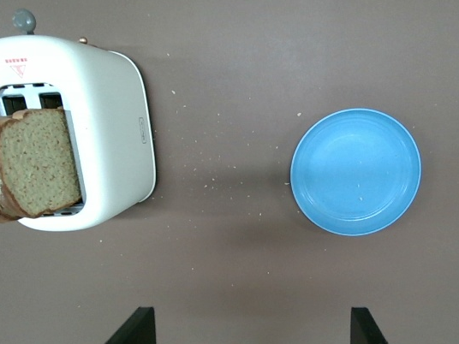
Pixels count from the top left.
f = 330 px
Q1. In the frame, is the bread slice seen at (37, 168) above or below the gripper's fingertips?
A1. The bread slice seen at (37, 168) appears above the gripper's fingertips in the frame.

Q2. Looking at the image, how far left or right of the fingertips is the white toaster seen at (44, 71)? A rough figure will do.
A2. I'd say 23 centimeters left.

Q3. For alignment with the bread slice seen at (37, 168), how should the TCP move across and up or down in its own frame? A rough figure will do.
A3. Move the gripper 23 centimeters left and 7 centimeters up.

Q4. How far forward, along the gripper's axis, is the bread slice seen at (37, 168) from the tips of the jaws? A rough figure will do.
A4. 18 centimeters from the fingertips.

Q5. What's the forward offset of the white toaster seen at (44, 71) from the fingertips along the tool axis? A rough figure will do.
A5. 20 centimeters forward.

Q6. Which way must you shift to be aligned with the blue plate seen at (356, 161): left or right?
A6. From what I can see, right.

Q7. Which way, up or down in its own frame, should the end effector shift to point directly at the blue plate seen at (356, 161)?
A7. To aim directly at the blue plate seen at (356, 161), the end effector must shift, in its own frame, up.

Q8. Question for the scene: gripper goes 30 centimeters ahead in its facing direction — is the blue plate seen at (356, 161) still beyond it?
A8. yes

